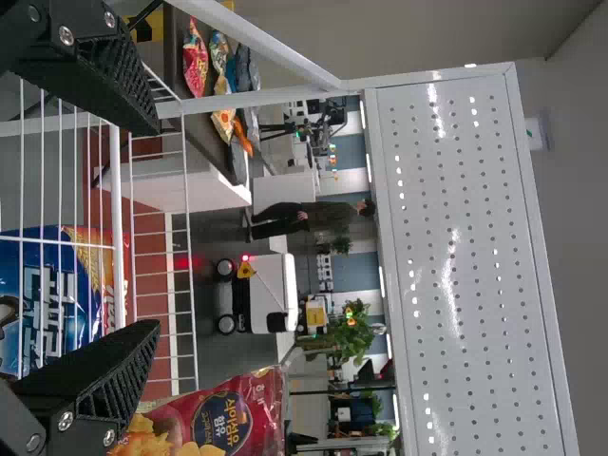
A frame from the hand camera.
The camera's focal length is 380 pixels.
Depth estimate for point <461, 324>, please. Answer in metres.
0.438 metres.
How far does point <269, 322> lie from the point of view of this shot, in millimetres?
3396 millimetres.
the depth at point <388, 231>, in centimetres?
45.9 centimetres.
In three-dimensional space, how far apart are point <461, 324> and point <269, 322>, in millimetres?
3100 millimetres.
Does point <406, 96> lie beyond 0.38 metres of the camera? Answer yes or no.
Yes.
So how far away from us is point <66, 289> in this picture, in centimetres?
43.7 centimetres.
